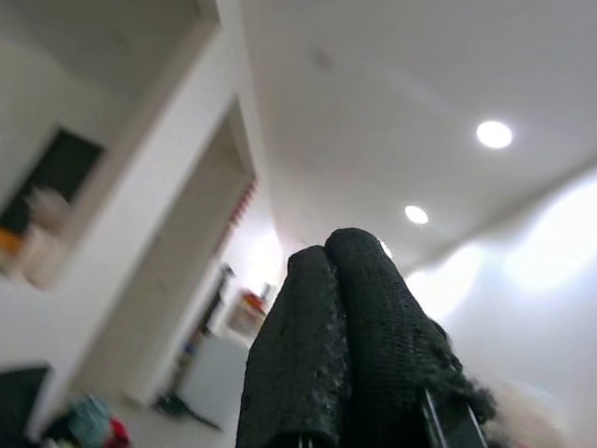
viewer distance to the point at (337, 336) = 6.3 cm
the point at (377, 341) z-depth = 6.1 cm
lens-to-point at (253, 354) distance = 6.7 cm
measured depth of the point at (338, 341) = 6.3 cm
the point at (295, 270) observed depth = 8.2 cm
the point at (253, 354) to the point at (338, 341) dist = 1.5 cm
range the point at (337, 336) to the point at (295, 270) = 2.1 cm
